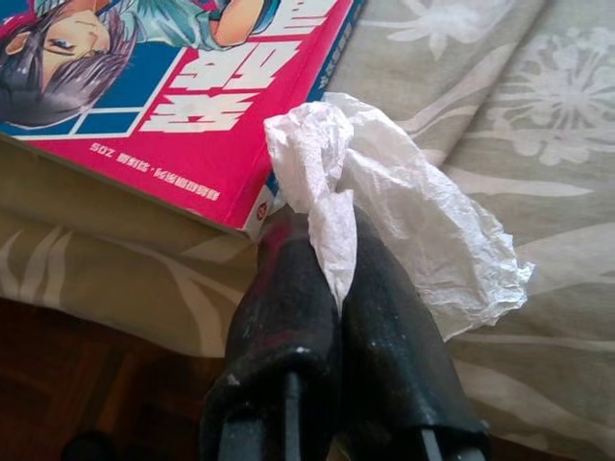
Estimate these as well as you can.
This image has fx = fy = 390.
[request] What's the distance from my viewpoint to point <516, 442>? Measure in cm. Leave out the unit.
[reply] 14.1
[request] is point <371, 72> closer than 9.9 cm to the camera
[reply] No
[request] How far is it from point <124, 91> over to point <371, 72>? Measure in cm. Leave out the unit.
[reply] 9.3
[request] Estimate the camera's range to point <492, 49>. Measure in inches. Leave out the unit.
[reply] 6.0
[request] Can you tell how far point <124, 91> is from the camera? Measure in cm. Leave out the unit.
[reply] 14.0
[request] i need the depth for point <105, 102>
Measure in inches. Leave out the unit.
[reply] 5.5
